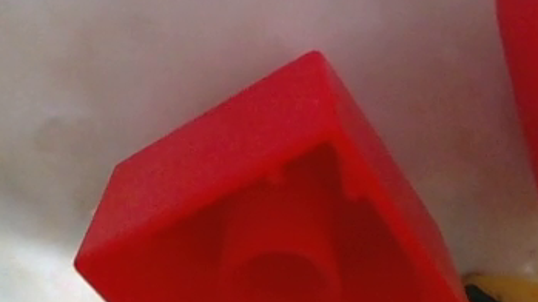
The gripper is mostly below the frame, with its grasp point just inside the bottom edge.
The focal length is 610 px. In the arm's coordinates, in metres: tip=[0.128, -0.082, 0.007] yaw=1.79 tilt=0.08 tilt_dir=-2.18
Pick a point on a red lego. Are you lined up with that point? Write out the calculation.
Red lego: pixel (265, 244)
Where the gripper would land: (213, 292)
Error right in the picture ≈ 0.007 m
Error up in the picture ≈ 0.028 m
Picture right, in the arm's axes = (cos(yaw), sin(yaw)) = (cos(1.79), sin(1.79)) = (-0.217, 0.976)
Picture up, in the arm's axes = (-sin(yaw), cos(yaw)) = (-0.976, -0.217)
Move = error right × picture right + error up × picture up = 0.007 × (-0.217, 0.976) + 0.028 × (-0.976, -0.217) = (-0.029, 0.001) m
Target = tip + move = (0.128, -0.082) + (-0.029, 0.001) = (0.099, -0.081) m
Distance to move = √((-0.029)² + 0.001²) = 0.029 m
Lined up (within 0.02 m)? 0.029 ≥ 0.02, so no
